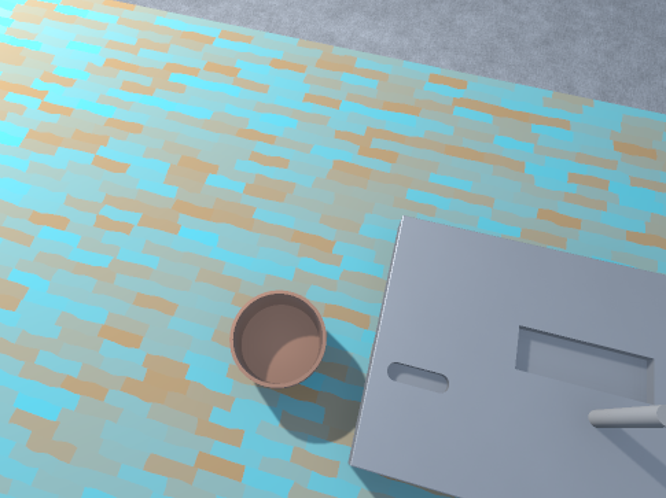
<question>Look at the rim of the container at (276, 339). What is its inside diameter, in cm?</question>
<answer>5 cm.</answer>
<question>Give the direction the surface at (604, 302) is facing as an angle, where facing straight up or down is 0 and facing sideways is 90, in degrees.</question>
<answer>0°.</answer>
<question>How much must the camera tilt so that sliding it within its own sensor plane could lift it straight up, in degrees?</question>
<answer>69°.</answer>
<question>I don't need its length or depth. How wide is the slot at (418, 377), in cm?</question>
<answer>1 cm.</answer>
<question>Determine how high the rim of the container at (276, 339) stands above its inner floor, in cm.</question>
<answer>2 cm.</answer>
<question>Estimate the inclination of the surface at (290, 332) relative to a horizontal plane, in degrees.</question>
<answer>0°.</answer>
